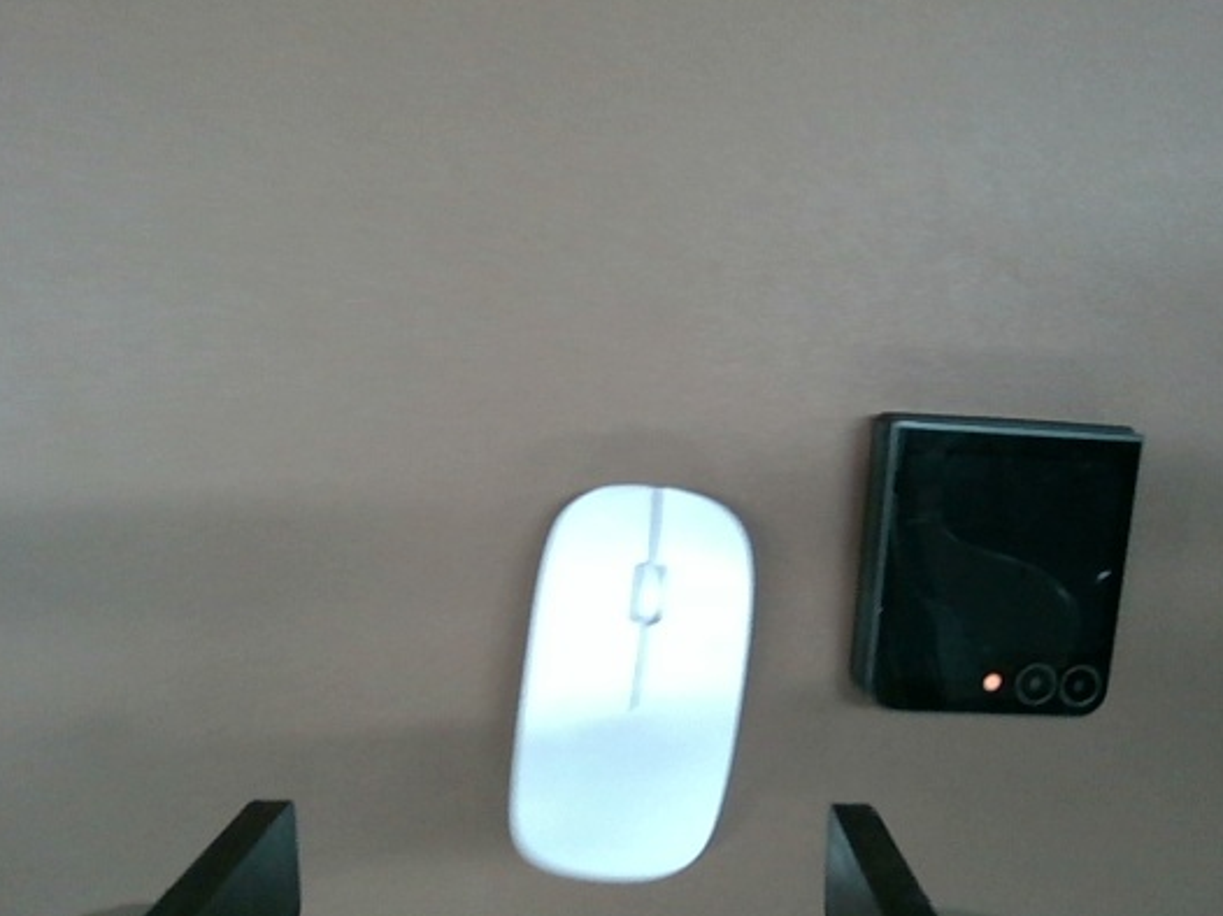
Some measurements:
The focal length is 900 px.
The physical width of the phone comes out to 7 centimeters.
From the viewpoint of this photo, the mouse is 23 centimeters away.
